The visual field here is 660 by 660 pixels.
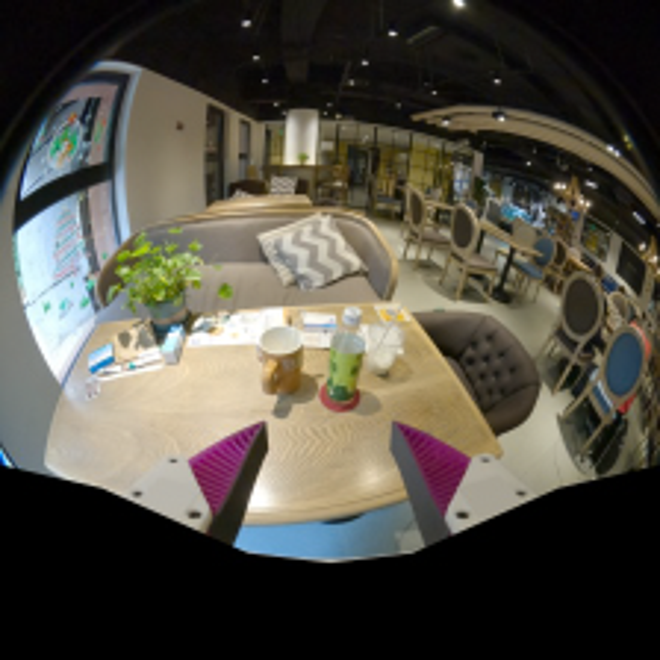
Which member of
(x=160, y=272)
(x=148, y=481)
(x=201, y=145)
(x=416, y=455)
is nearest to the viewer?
(x=148, y=481)

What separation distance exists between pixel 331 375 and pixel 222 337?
0.365 m

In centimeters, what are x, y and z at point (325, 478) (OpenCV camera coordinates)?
(-1.1, 26.2, 39.5)

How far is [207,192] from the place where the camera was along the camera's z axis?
10.519 feet

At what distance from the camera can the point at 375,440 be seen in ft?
1.526

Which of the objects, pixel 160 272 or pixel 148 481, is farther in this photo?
pixel 160 272

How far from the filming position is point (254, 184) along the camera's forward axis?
138.93 inches

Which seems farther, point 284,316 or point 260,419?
point 284,316

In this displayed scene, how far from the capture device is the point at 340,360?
1.490 feet

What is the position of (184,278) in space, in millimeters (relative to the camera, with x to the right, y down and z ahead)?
(-422, -143, 640)

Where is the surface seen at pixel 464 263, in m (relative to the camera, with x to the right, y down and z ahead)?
(1.318, -0.646, 2.266)

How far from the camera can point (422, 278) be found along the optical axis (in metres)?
2.892

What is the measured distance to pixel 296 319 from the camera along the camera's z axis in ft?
2.530

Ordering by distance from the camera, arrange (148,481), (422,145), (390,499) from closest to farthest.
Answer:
(148,481)
(390,499)
(422,145)

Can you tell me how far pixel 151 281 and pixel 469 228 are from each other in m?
2.436

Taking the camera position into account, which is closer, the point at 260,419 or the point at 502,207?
the point at 260,419

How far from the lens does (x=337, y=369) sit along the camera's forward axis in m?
0.468

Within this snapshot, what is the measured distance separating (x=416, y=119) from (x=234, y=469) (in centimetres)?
674.1

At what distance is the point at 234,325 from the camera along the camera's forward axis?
722 mm

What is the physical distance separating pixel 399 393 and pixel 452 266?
10.951ft

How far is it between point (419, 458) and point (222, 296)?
0.724m

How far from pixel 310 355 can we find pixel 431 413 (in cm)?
32.7

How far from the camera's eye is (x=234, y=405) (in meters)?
0.505
